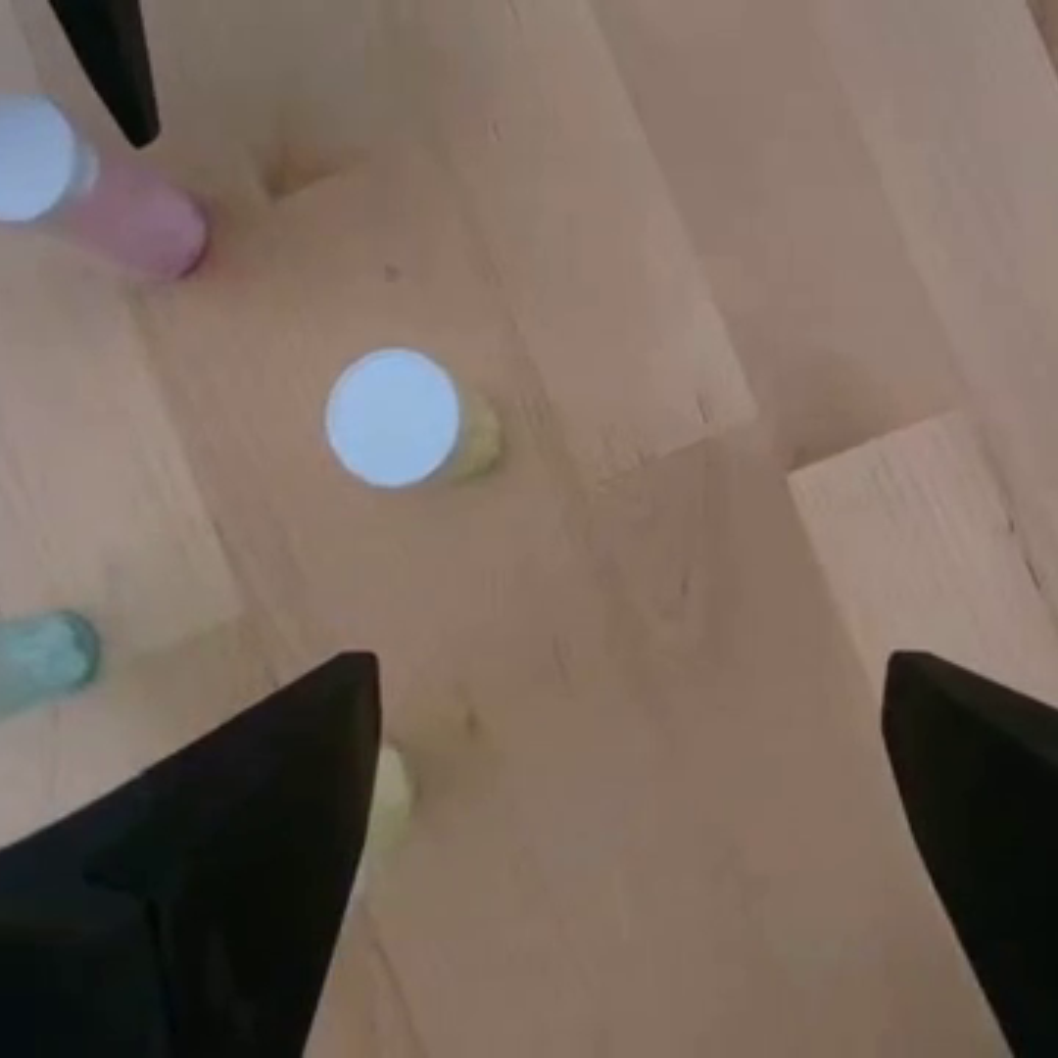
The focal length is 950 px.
The true width of the white cap at <392, 415> is 2.6 cm.
From where the picture was taken, the white cap at <392, 415> is about 18.2 cm away.
The distance between the lens and the small pale bottle at <39, 177> is 19.1 cm.
